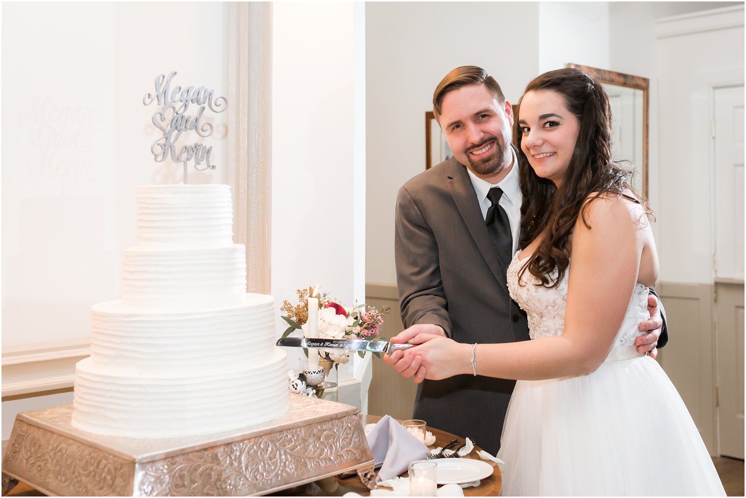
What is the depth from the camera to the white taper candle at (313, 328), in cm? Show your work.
Opposite edges: (313, 297), (312, 368)
Actual span across the view ≈ 23.2 cm
Span in the image = sqrt((313 - 312)^2 + (368 - 297)^2) = 71 px
Focal length ≈ 670 px
Distance = focal length * actual span / span in the image = 670 * 23.2 / 71 = 218.9 cm
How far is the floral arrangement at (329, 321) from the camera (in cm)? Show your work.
Opposite edges: (280, 312), (378, 339)
Actual span across the view ≈ 35.8 cm
Span in the image = sqrt((378 - 280)^2 + (339 - 312)^2) = 102 px
Distance = focal length * actual span / span in the image = 670 * 35.8 / 102 = 235.2 cm
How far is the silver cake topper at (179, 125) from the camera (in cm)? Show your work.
Opposite edges: (185, 86), (184, 183)
Actual span across the view ≈ 30.3 cm
Span in the image = sqrt((185 - 184)^2 + (183 - 86)^2) = 97 px
Distance = focal length * actual span / span in the image = 670 * 30.3 / 97 = 209.3 cm
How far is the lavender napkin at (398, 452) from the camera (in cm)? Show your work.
Opposite edges: (377, 480), (428, 448)
Actual span across the view ≈ 16.8 cm
Span in the image = sqrt((428 - 377)^2 + (480 - 448)^2) = 60 px
Distance = focal length * actual span / span in the image = 670 * 16.8 / 60 = 187.6 cm
